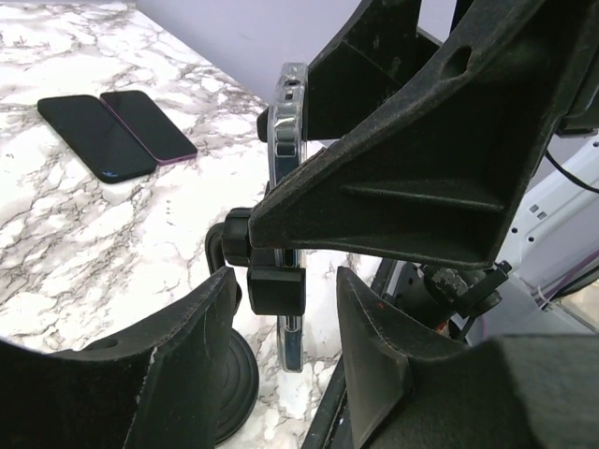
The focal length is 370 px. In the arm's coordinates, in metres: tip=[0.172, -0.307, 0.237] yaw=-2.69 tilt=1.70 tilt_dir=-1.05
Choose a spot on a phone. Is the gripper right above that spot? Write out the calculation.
Phone: pixel (86, 125)
Going straight down, the gripper lands at: (286, 275)
Gap right in the picture ~ -0.197 m
Gap up in the picture ~ 0.327 m
Picture right, in the arm's axes = (cos(yaw), sin(yaw)) = (cos(-2.69), sin(-2.69)) = (-0.900, -0.436)
Picture up, in the arm's axes = (-sin(yaw), cos(yaw)) = (0.436, -0.900)
Move = gap right * picture right + gap up * picture up = -0.197 * (-0.900, -0.436) + 0.327 * (0.436, -0.900) = (0.320, -0.208) m
Target = tip + move = (0.172, -0.307) + (0.320, -0.208) = (0.492, -0.515) m
Distance to move = sqrt(0.320**2 + (-0.208)**2) = 0.382 m
Lined up (within 0.02 m)? 0.382 >= 0.02, so no
